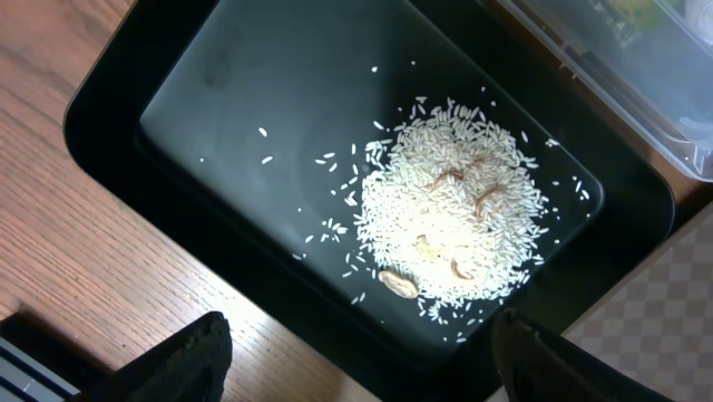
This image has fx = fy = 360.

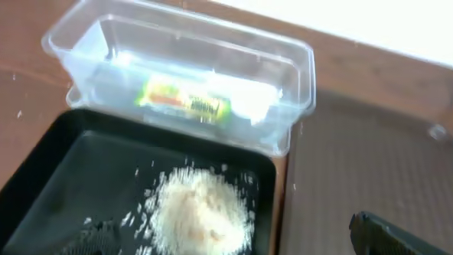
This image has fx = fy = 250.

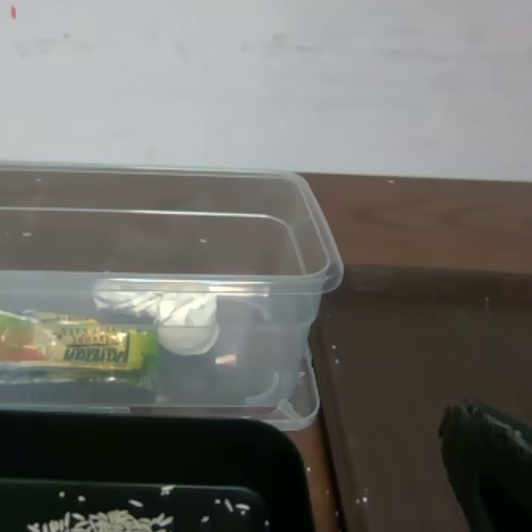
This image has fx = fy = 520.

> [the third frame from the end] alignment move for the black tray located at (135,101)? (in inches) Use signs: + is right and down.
[-5.1, -1.3]
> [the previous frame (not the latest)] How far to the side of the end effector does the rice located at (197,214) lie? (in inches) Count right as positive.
-1.6
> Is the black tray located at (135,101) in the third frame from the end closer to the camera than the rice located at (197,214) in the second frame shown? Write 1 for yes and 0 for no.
1
